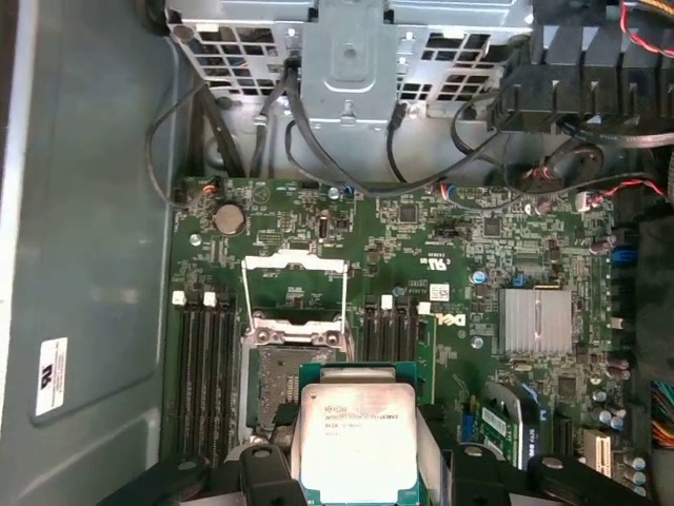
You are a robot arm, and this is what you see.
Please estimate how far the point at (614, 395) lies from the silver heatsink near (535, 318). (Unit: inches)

~3.0in

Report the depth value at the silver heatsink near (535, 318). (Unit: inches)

~10.7in

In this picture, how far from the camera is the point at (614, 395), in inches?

~10.9in

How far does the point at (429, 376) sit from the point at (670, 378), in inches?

~5.3in

